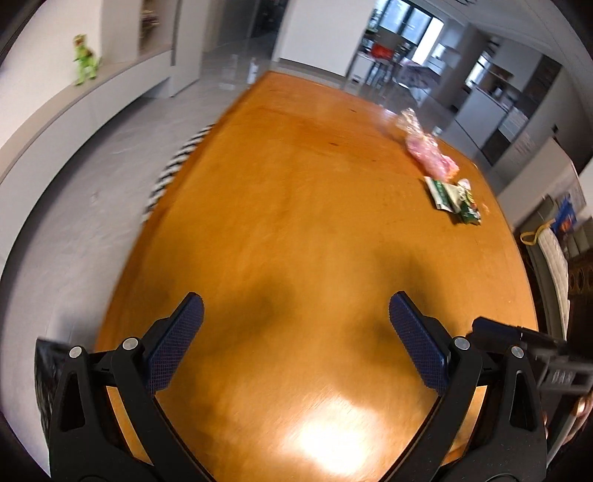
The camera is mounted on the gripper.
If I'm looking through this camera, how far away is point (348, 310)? Approximately 19.7 centimetres
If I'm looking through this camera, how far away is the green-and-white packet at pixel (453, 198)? Approximately 33.0 centimetres
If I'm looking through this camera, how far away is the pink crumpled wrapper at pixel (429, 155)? Approximately 35.8 centimetres
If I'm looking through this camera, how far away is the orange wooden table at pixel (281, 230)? Approximately 22.4 centimetres
